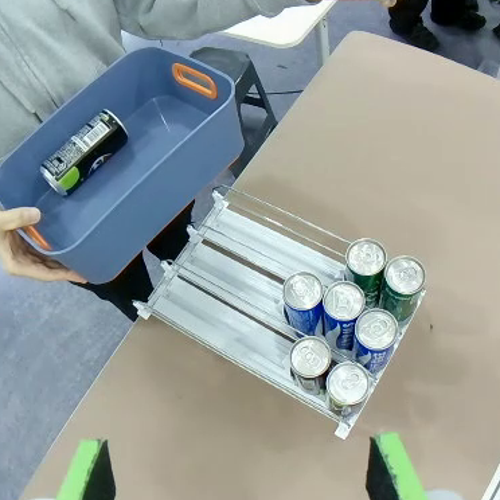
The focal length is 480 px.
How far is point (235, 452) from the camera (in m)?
0.668
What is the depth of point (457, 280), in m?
0.701
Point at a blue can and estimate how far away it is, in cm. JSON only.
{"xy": [303, 288], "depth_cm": 59.3}
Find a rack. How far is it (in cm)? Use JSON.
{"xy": [219, 290], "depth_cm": 75.8}
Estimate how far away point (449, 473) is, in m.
0.601
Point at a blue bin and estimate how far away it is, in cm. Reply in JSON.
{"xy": [175, 106], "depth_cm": 62.6}
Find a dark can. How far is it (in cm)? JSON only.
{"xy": [94, 144], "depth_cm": 56.1}
